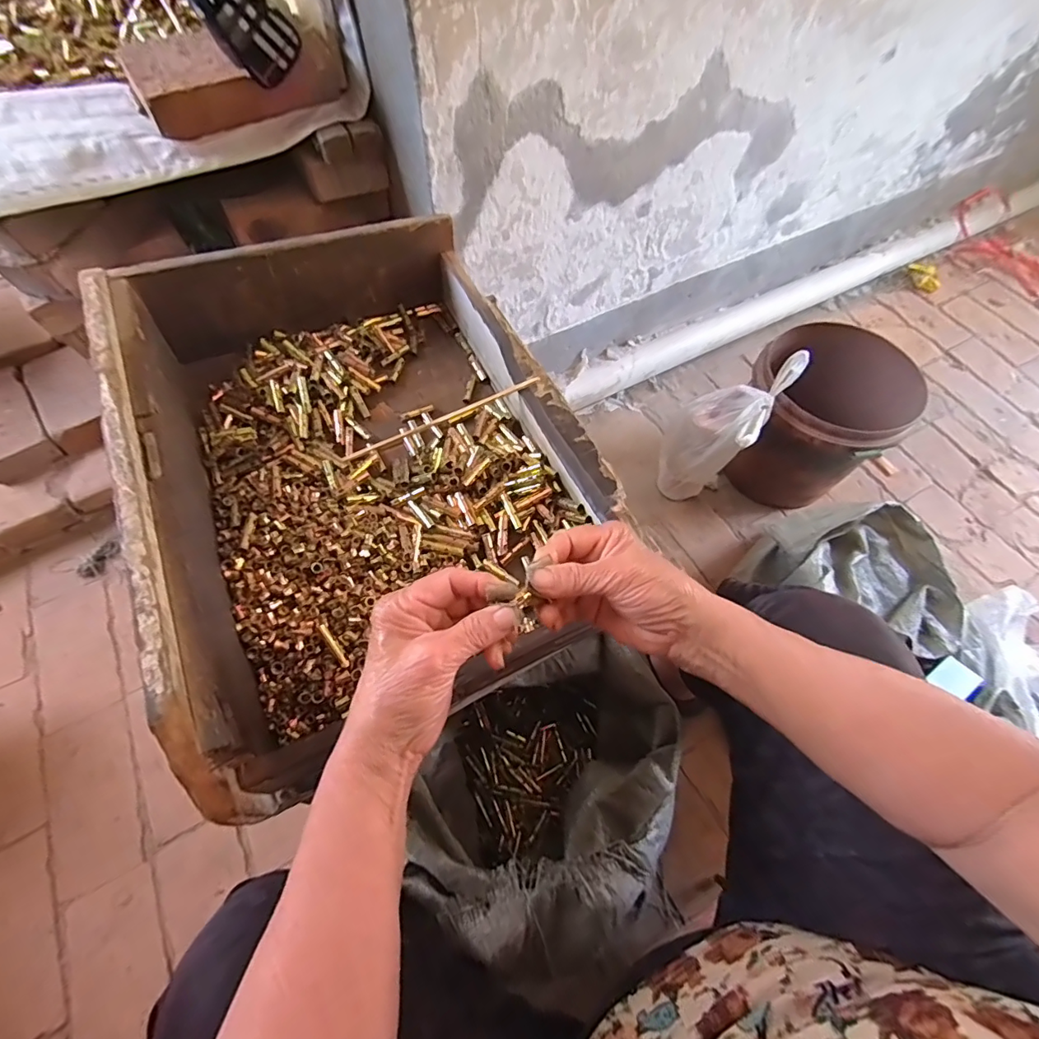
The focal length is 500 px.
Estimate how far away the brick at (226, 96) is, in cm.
64.2
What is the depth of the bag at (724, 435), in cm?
90.8
